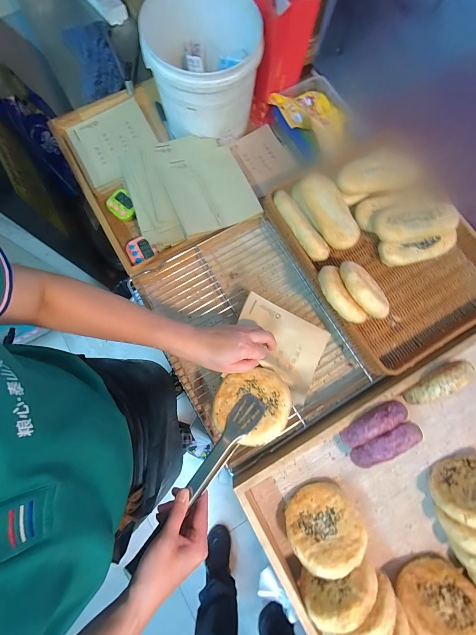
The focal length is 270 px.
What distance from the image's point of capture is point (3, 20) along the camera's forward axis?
1032 millimetres

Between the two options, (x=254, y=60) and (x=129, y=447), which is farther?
(x=254, y=60)

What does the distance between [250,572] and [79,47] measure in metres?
1.872

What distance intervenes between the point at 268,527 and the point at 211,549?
2.929 feet

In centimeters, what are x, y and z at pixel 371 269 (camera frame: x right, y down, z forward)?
(26.1, -9.3, 53.2)

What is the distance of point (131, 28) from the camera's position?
70.4 cm

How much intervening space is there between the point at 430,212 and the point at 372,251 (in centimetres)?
11.2

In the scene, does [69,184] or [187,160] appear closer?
[187,160]

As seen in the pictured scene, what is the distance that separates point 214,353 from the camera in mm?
404

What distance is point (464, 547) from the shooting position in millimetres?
423

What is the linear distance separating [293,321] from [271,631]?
4.205 feet

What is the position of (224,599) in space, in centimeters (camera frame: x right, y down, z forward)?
(-4.6, 96.1, 93.0)

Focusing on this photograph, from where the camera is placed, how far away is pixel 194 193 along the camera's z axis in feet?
1.822

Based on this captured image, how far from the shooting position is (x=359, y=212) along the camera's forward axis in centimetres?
53.3

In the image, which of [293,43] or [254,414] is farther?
[293,43]

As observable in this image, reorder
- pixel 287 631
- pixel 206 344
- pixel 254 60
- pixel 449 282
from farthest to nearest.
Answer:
pixel 287 631
pixel 449 282
pixel 254 60
pixel 206 344

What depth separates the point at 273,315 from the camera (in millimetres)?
508

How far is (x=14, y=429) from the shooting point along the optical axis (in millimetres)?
177

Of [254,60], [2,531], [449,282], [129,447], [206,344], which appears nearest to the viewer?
[2,531]

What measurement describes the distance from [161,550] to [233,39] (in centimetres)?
89.1

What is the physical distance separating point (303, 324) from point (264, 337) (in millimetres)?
111

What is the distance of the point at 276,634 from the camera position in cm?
100.9

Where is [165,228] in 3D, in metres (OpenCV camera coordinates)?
(-0.140, -0.173, 0.528)
